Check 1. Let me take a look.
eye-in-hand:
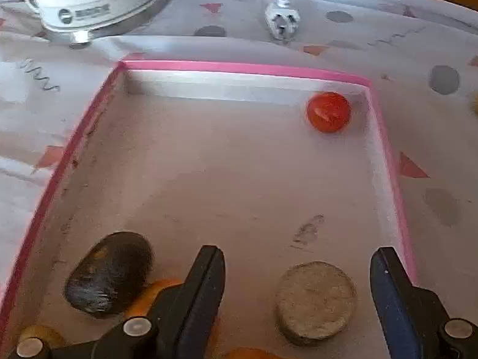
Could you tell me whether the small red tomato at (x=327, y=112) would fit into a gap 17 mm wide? No.
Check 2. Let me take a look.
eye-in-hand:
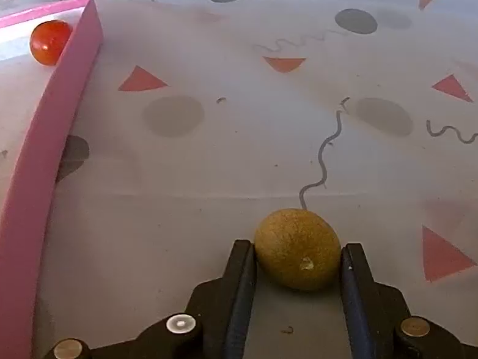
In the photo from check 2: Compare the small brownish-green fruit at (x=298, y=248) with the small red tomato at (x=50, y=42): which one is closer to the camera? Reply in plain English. Of the small brownish-green fruit at (x=298, y=248) and the small red tomato at (x=50, y=42), the lower depth value goes to the small brownish-green fruit.
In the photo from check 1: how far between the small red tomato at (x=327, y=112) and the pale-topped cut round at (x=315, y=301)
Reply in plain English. Taking depth into account, the small red tomato at (x=327, y=112) and the pale-topped cut round at (x=315, y=301) are 132 mm apart.
